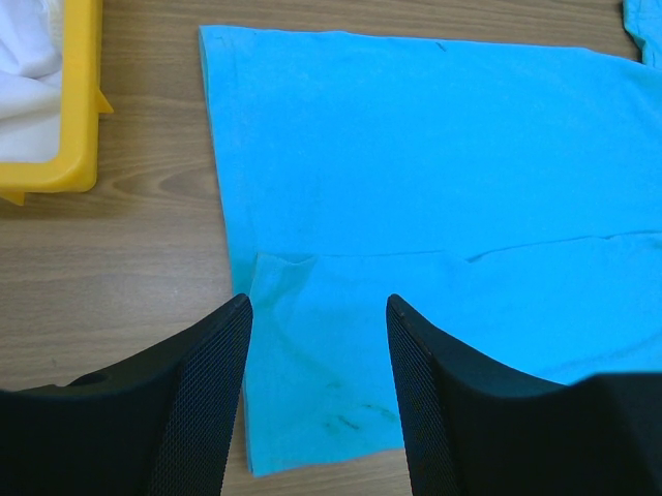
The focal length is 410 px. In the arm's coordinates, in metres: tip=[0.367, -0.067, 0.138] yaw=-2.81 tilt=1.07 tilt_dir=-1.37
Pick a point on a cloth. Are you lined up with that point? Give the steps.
Cloth: at (366, 149)
Spot straight below the gripper: (284, 314)
Offset right in the image ≈ 0.058 m
Offset up in the image ≈ 0.119 m
Image right, in the arm's axes = (cos(yaw), sin(yaw)) = (cos(-2.81), sin(-2.81)) = (-0.946, -0.326)
Image up, in the arm's axes = (-sin(yaw), cos(yaw)) = (0.326, -0.946)
Move = offset right × image right + offset up × image up = 0.058 × (-0.946, -0.326) + 0.119 × (0.326, -0.946) = (-0.016, -0.131) m
New position = tip + move = (0.367, -0.067) + (-0.016, -0.131) = (0.351, -0.198) m
Distance to move = √((-0.016)² + (-0.131)²) = 0.132 m
Lined up (within 0.02 m)? 0.132 ≥ 0.02, so no
